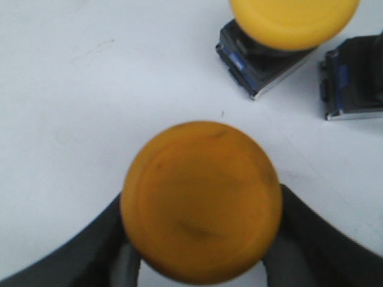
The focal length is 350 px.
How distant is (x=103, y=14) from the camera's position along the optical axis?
0.594 ft

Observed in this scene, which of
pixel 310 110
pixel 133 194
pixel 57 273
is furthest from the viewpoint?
pixel 310 110

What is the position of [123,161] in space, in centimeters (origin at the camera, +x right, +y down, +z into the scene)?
(-3.4, 0.9, 17.6)

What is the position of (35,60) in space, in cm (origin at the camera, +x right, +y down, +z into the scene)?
(-8.0, -4.3, 18.3)

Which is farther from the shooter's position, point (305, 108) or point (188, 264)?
point (305, 108)

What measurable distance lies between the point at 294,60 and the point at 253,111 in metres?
0.040

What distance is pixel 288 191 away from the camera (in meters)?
0.114

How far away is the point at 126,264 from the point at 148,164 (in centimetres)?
2.9

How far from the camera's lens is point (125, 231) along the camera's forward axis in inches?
3.84

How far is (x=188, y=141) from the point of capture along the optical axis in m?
0.093

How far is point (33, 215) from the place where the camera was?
178 millimetres

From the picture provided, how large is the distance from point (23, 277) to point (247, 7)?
3.37 inches

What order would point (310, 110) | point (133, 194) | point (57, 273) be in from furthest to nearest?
point (310, 110) > point (133, 194) > point (57, 273)

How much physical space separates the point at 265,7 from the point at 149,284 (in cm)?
13.5

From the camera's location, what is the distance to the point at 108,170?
17.6 cm

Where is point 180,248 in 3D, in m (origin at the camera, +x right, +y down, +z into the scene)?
(-0.003, 0.026, 0.087)

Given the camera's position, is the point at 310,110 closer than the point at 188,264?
No

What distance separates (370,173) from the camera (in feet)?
0.546

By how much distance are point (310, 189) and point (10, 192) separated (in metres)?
0.147

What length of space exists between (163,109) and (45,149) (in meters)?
0.062

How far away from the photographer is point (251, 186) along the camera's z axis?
0.090 metres

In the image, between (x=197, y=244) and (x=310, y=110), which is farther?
(x=310, y=110)

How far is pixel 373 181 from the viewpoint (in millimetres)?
166
